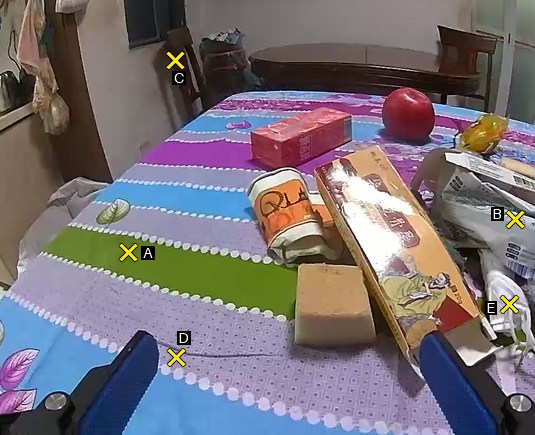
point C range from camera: 1583mm.
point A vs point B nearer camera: Point B.
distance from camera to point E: 147mm.
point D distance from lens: 176mm.
